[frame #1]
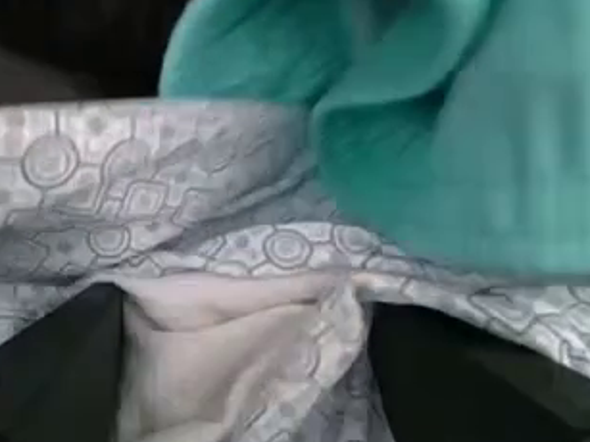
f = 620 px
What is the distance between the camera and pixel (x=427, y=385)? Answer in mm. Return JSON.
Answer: {"value_mm": 89}
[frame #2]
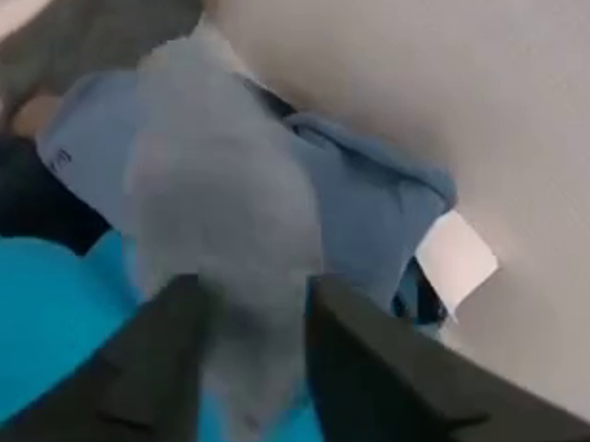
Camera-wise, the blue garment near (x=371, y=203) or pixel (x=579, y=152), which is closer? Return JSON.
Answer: {"value": "pixel (x=579, y=152)"}
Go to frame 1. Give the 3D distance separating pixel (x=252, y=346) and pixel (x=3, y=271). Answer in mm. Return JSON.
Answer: {"value_mm": 41}
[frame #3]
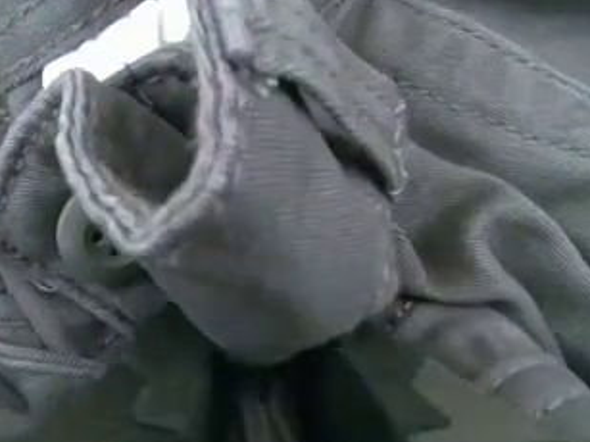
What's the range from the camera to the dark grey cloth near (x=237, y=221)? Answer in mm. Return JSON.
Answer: {"value_mm": 69}
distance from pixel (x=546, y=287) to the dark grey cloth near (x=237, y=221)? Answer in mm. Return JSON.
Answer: {"value_mm": 67}
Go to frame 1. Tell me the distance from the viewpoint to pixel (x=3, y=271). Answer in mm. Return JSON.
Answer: {"value_mm": 93}
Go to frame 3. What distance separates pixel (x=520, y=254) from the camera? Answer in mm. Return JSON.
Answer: {"value_mm": 113}
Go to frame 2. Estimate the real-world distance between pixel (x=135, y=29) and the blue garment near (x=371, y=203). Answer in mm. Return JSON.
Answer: {"value_mm": 153}
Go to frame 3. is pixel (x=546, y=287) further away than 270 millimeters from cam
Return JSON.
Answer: {"value": false}
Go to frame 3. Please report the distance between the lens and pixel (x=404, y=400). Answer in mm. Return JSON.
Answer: {"value_mm": 68}
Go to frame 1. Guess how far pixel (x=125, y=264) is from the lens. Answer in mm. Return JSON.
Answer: {"value_mm": 98}
